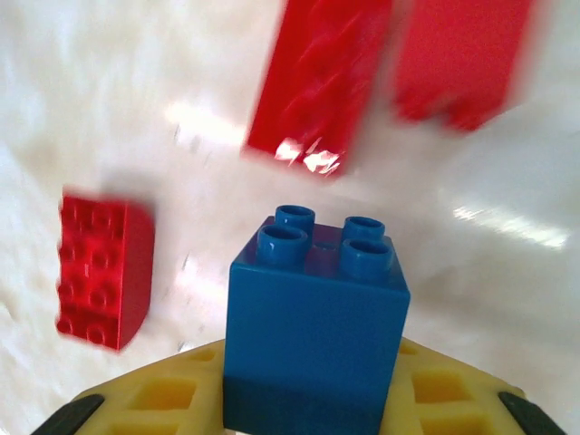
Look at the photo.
<question>Reading the objects left to right like words in a sentence, does the red brick located at (104, 272) come before or after the blue brick located at (313, 326)?</question>
<answer>Before.</answer>
<question>If the red brick located at (104, 272) were put where the blue brick located at (313, 326) is and the blue brick located at (313, 326) where the red brick located at (104, 272) is, would the blue brick located at (313, 326) be moving toward the camera?</question>
<answer>No.</answer>
<question>If the red brick located at (104, 272) and the blue brick located at (313, 326) are sorted by x with reverse=True, which ends up last, the blue brick located at (313, 326) or the red brick located at (104, 272)?</question>
<answer>The red brick.</answer>
